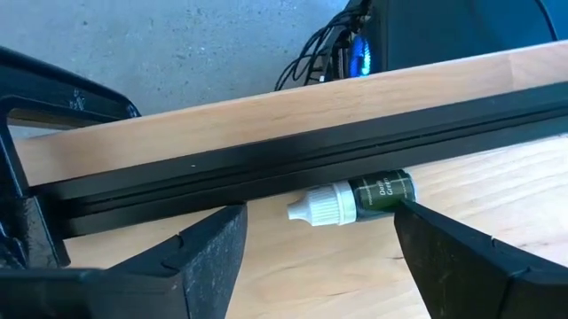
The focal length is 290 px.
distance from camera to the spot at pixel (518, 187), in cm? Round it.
It's about 13 centimeters away.
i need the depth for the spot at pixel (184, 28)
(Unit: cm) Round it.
I'd say 84 centimeters.
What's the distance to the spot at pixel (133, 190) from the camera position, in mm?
About 103 millimeters from the camera.
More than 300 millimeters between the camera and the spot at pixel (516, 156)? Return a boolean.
false
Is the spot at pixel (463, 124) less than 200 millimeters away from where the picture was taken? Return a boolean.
true
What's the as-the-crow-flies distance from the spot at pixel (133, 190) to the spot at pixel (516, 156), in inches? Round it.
Looks like 6 inches.
